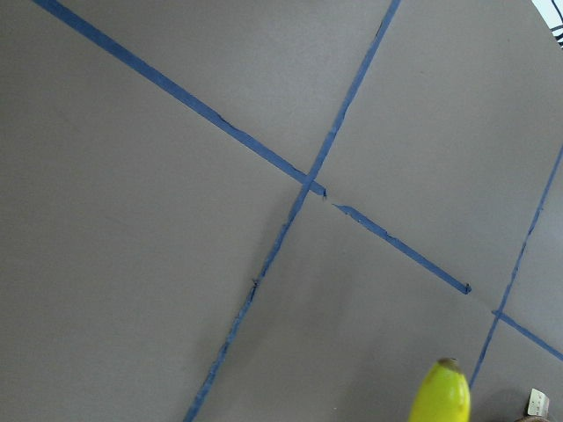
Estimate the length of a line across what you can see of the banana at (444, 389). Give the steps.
Real span ≈ 4.0 cm
Edge pixels: (419, 389), (468, 389)
Span in pixels = 468 - 419 = 49 px
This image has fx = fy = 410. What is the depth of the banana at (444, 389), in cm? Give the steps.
Distance from the camera = focal length × real span / span in pixels = 410 × 4.0 / 49 = 33.5 cm
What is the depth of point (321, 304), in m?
0.430
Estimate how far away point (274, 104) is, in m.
0.379
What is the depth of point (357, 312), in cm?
45.7
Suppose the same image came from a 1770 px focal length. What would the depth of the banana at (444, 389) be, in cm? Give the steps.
Distance from the camera = focal length × real span / span in pixels = 1770 × 4.0 / 49 = 144.5 cm
